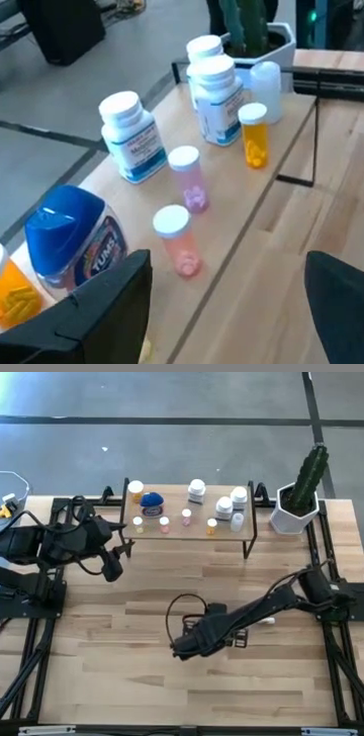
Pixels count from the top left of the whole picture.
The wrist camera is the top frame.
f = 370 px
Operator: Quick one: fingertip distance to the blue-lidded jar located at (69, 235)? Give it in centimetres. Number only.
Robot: 16.4
